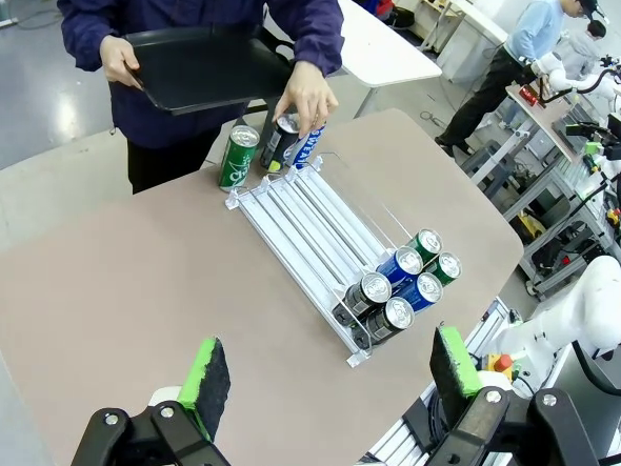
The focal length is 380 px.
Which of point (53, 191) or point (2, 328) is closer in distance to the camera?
point (2, 328)

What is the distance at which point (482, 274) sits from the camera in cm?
86.9

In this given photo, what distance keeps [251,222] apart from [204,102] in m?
0.234

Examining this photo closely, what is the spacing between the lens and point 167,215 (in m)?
0.645

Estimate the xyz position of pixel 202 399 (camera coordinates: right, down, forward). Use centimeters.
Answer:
(-3.4, 5.2, 10.9)

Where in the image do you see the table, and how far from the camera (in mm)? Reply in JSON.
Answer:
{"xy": [111, 284], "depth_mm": 542}

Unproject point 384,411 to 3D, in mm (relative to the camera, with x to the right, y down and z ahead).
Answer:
(128, 306, 597)

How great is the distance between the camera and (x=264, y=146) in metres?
0.727

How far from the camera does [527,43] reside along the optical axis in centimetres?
173.1

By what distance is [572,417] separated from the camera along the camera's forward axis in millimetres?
74

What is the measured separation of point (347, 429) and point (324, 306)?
21.7cm

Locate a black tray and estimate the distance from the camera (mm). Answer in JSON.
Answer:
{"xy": [201, 68], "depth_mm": 654}

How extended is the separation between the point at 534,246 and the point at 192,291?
2.178m

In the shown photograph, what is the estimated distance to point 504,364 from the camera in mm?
805

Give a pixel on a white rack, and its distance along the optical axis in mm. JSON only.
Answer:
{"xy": [306, 215], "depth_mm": 757}

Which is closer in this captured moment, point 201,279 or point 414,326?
point 201,279

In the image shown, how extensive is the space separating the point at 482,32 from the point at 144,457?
157.67 inches

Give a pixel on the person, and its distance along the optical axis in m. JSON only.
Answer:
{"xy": [207, 9], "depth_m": 0.675}

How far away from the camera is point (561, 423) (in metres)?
0.074

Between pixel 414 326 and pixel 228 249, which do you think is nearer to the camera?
pixel 228 249

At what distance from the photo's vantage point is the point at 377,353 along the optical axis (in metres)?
0.655
